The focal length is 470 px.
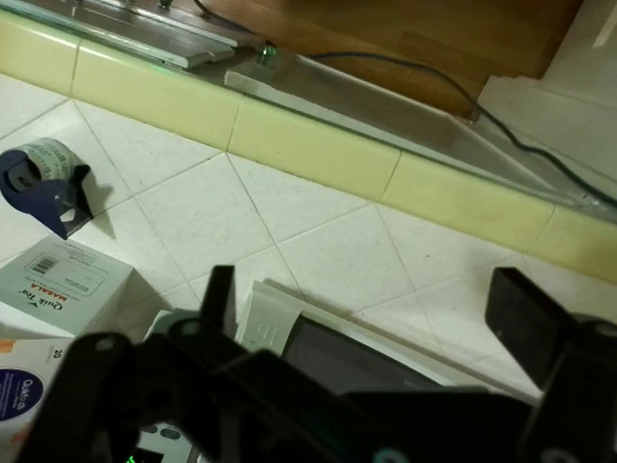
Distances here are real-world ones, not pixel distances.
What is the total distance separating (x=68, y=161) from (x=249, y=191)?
0.182m

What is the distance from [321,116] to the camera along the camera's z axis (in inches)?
20.78

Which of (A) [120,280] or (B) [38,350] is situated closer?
(B) [38,350]

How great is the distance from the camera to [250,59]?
0.745 m

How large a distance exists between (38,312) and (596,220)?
51.9 centimetres

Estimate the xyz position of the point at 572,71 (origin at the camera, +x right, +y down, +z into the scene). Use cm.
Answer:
(62.6, -38.2, 118.4)

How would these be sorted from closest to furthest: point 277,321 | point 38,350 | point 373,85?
point 38,350 < point 277,321 < point 373,85

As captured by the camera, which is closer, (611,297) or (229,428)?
(229,428)

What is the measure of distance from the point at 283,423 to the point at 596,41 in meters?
1.337

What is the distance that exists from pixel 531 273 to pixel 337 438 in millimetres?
475

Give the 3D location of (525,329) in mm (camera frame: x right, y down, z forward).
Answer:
(63, 29, 143)

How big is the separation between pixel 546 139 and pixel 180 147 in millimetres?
812

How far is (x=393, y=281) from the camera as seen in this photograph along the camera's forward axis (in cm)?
50.3

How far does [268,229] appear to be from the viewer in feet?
1.589

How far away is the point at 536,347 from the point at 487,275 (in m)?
0.378

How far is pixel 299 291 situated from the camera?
51.2 cm

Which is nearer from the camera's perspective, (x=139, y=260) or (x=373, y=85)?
(x=139, y=260)

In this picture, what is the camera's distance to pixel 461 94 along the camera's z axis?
133.8 cm

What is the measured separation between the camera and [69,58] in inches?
16.47

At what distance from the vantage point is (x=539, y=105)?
1.062 m

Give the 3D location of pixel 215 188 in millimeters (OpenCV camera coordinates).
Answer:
(-94, -44, 469)

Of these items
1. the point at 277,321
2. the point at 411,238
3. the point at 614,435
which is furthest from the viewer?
the point at 277,321

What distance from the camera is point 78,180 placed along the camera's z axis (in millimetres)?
468
